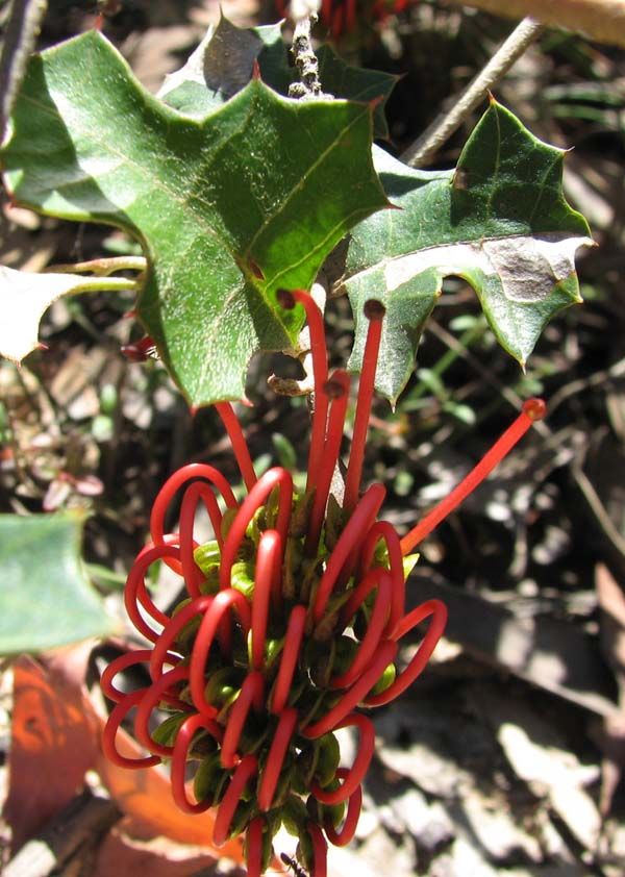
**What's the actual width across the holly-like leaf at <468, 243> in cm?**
3.4 centimetres

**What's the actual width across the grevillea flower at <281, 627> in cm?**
3.3 centimetres

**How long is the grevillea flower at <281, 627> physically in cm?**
6.0 centimetres

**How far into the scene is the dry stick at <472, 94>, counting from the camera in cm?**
18.1 centimetres

